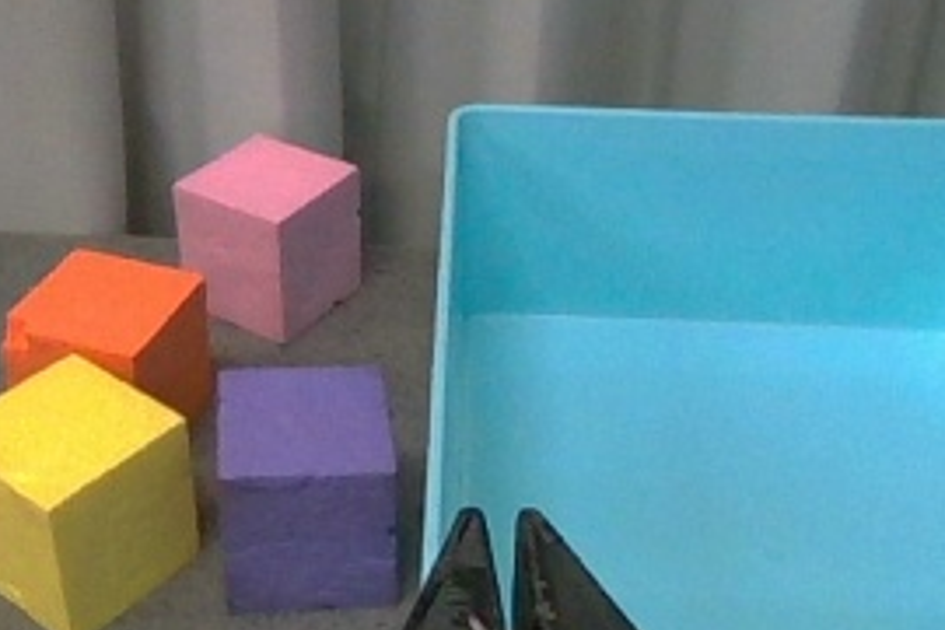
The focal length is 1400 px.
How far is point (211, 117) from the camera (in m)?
0.685
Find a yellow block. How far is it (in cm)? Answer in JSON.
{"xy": [71, 470], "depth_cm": 44.2}
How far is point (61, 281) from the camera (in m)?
0.547
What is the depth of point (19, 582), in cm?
46.9
